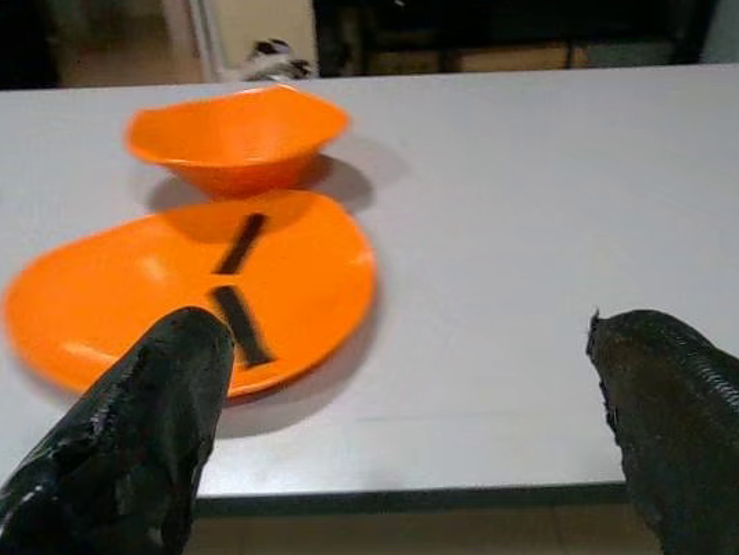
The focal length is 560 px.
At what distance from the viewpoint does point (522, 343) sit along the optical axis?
1.022 ft

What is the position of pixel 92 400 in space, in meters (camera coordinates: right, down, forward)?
(-0.033, 0.015, 0.067)

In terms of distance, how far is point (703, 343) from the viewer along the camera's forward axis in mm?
79

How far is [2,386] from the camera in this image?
0.969 feet

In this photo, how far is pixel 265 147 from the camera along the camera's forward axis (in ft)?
1.758

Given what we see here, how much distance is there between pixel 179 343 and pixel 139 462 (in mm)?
21

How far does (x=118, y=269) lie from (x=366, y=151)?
268 millimetres

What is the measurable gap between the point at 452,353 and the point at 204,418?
0.761 feet

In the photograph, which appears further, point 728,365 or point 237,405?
point 237,405

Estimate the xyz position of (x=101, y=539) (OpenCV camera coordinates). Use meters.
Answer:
(-0.029, 0.029, 0.061)

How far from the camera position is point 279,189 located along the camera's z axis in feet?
1.473

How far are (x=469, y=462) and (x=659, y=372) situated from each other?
0.183 meters

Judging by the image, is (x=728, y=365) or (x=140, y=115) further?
(x=140, y=115)

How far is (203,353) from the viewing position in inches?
3.47

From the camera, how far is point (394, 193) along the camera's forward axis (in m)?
0.473

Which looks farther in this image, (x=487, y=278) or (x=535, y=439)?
(x=487, y=278)

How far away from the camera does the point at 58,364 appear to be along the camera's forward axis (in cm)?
29.5

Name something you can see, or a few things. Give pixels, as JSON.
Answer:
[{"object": "plate", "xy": [142, 301]}]
